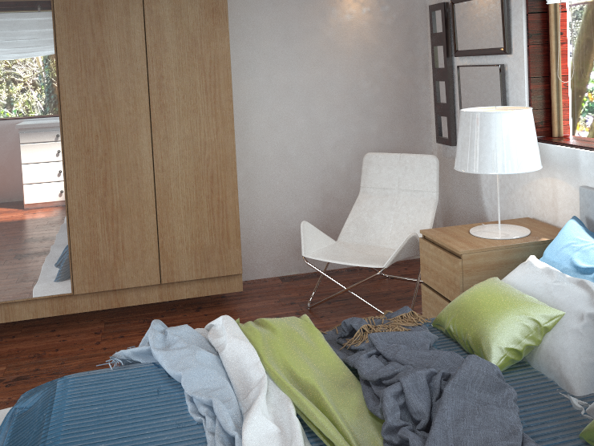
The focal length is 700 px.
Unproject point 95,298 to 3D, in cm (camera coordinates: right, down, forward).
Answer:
(-105, 38, 382)

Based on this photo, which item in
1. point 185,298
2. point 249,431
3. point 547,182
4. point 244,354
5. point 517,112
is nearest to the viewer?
point 249,431

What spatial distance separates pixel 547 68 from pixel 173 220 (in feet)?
6.95

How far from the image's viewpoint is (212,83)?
3.69 meters

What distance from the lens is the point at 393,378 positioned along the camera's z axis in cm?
214

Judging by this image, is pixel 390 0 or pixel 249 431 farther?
pixel 390 0

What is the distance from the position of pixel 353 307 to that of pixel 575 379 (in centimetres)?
182

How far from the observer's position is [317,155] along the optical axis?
4532mm

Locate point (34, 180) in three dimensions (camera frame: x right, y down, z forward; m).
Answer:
(-1.33, -0.22, 3.60)

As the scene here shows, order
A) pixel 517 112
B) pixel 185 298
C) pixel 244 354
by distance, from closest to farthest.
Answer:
1. pixel 244 354
2. pixel 517 112
3. pixel 185 298

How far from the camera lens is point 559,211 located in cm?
337

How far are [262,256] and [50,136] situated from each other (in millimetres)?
1582

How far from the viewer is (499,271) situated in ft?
10.3

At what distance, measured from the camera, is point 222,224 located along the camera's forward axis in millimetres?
3864

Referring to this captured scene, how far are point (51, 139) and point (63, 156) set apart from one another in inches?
4.1

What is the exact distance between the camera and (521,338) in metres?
2.39

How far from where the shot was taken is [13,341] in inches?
150

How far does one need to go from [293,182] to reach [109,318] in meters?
1.37

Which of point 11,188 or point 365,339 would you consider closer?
point 365,339

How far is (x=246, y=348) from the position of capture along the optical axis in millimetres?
2500

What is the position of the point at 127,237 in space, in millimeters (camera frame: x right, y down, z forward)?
(-889, 66, 3757)

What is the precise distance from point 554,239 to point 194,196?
72.4 inches

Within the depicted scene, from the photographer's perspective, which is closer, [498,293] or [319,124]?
[498,293]
